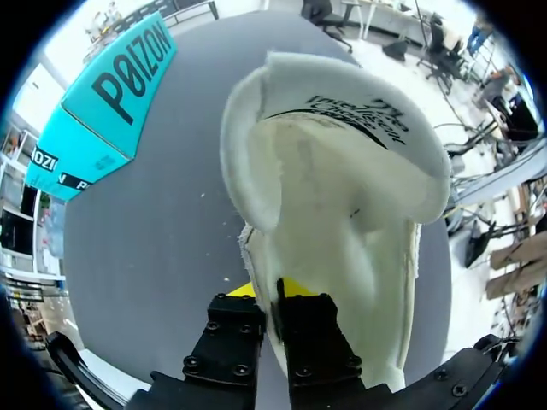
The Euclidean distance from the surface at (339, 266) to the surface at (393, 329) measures 96 mm.
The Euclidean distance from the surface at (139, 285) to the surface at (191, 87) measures 304 mm.
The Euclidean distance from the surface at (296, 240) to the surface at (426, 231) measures 158 mm.
